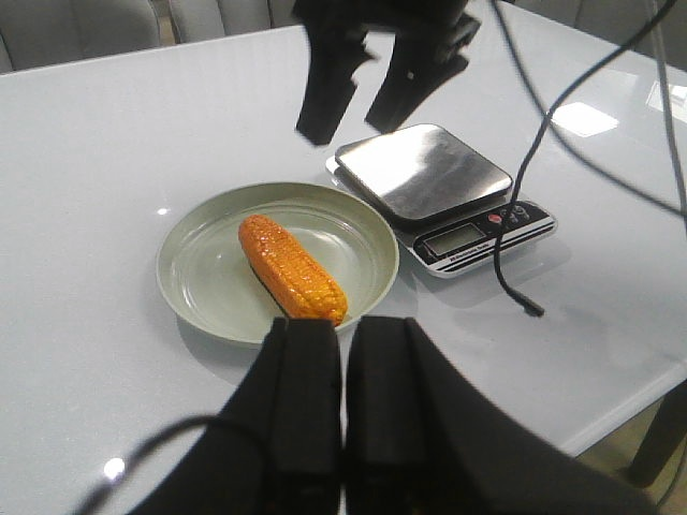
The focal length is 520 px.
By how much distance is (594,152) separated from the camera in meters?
0.629

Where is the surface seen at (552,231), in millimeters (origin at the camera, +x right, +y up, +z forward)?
(188, 2, 478)

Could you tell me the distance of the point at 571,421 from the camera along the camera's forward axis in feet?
1.180

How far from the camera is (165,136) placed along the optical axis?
637 millimetres

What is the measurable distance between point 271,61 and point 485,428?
806mm

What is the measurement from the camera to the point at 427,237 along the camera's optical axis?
46.1cm

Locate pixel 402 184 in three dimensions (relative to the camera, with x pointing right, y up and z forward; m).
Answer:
(0.055, 0.047, 0.499)

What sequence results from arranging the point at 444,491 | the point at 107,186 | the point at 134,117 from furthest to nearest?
1. the point at 134,117
2. the point at 107,186
3. the point at 444,491

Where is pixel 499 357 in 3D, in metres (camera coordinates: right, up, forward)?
(0.117, -0.094, 0.398)

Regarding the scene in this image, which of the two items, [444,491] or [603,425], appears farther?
[603,425]

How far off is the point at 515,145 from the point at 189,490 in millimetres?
634

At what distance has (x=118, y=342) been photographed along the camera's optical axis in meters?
0.398

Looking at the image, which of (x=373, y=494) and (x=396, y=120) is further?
(x=396, y=120)

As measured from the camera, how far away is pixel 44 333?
40.5cm

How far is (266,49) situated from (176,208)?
1.391 feet

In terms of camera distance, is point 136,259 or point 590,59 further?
point 590,59

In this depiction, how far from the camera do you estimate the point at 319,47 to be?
0.296 m

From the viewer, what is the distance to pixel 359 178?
0.505 metres

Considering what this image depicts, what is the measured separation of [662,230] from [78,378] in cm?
53.1

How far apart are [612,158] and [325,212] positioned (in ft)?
1.177

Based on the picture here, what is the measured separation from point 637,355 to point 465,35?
10.67 inches

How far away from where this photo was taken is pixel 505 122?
68.2 centimetres

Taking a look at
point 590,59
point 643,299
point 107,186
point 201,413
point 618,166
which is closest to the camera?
point 201,413
